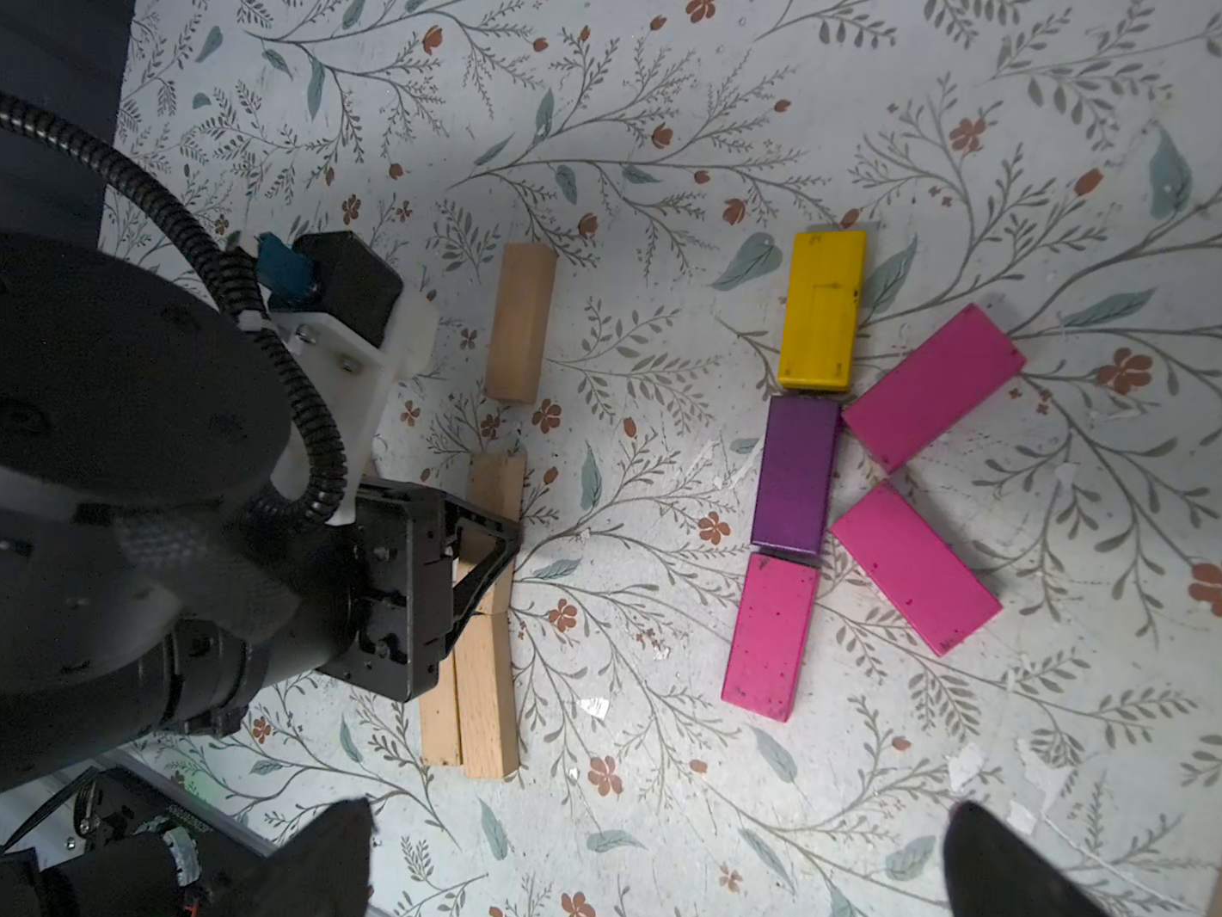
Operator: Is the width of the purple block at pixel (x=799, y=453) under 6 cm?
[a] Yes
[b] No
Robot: a
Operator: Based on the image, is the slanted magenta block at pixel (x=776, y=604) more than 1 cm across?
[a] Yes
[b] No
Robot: a
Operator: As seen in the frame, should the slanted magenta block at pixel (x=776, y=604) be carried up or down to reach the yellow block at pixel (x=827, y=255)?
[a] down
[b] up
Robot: b
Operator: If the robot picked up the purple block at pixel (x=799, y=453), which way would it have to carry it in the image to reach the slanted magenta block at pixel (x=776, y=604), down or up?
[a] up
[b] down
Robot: b
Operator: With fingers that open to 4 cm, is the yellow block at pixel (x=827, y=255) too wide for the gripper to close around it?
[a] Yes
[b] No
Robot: b
